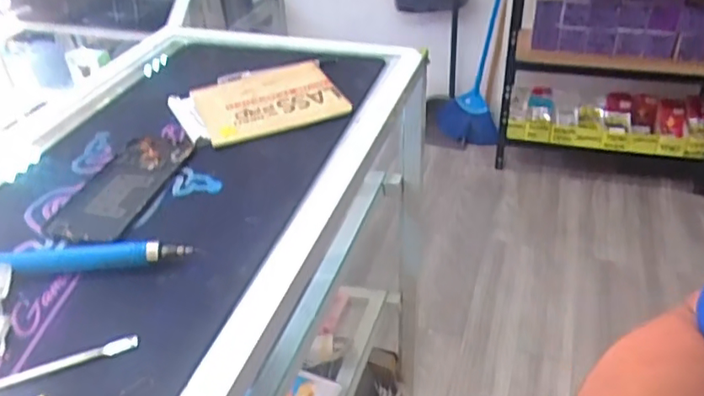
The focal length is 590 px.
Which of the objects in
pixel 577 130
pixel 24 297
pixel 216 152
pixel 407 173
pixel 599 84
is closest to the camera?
pixel 24 297

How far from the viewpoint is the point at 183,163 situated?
1.984 ft

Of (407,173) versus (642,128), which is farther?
(642,128)

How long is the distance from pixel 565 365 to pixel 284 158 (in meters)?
1.414

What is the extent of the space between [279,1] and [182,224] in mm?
1749

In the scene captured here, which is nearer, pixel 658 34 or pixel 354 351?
pixel 354 351

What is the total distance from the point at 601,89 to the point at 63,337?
2.460m

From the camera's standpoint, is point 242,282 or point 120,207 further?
point 120,207

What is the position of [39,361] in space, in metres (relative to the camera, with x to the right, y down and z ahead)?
(-0.212, 0.111, 0.404)

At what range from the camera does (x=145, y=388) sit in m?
0.387

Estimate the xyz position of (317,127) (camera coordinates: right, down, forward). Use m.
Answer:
(-0.038, -0.078, 0.656)

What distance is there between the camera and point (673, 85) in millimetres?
2360

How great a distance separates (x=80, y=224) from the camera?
52.4 cm

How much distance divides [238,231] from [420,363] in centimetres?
132.2

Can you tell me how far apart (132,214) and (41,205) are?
0.089 metres

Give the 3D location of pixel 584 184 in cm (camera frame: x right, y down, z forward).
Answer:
(91.0, -5.1, 233.4)

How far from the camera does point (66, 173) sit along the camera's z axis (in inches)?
23.35

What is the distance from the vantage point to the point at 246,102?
2.315 feet

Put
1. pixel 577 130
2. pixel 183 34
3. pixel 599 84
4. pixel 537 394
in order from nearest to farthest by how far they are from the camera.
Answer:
pixel 183 34 < pixel 537 394 < pixel 577 130 < pixel 599 84

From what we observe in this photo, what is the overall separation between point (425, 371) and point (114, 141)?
4.181 feet

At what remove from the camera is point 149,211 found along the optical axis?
1.791ft

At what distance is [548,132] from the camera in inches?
93.76

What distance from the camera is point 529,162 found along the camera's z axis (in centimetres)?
243.8
